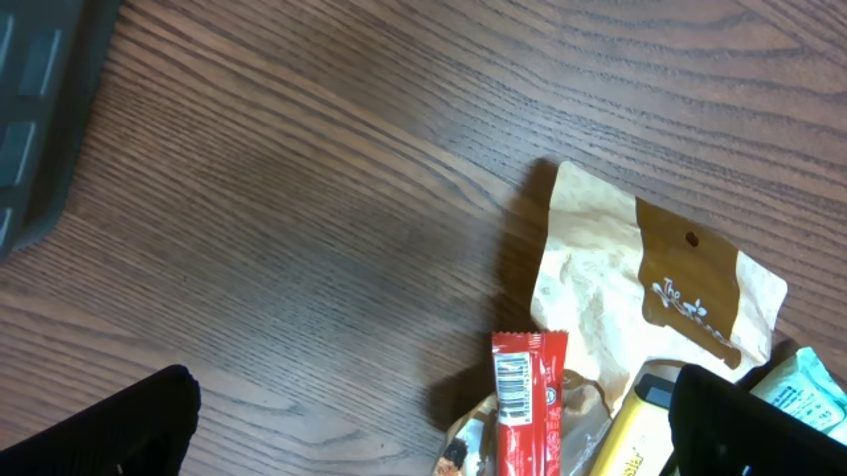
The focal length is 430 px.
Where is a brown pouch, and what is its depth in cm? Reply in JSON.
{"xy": [654, 292], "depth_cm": 18.4}
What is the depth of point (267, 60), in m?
0.200
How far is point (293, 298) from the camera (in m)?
0.227
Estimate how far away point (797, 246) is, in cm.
22.8
